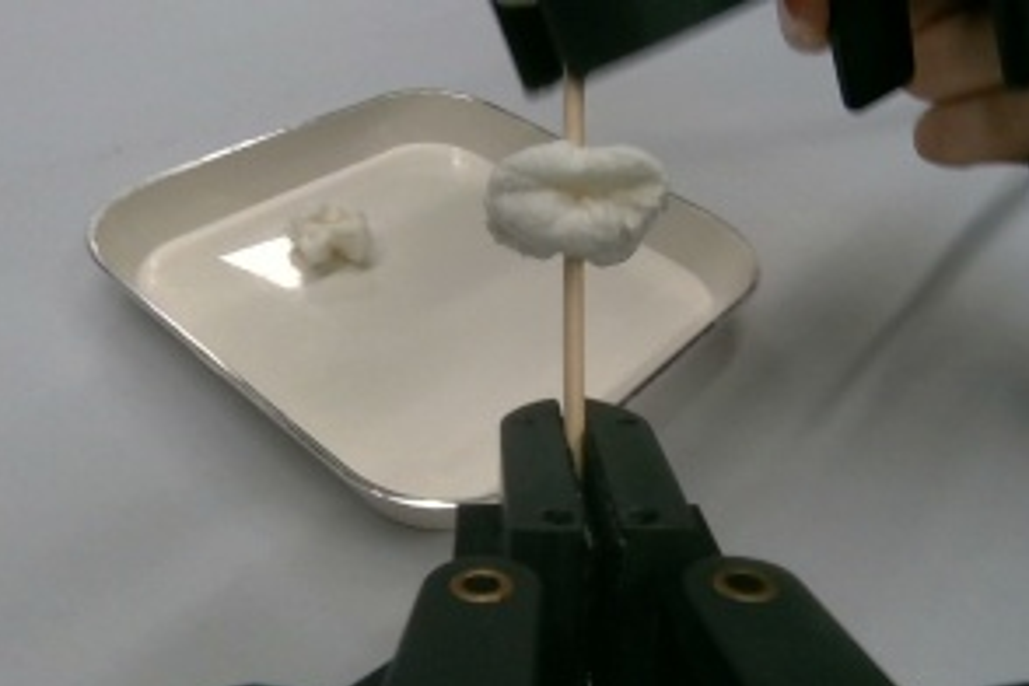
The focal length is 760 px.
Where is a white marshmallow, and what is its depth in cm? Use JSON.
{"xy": [327, 236], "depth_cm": 21.9}
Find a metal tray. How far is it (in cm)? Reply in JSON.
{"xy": [383, 355], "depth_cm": 20.4}
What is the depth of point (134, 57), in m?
0.314
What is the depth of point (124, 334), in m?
0.203
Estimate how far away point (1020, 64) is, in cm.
12.5
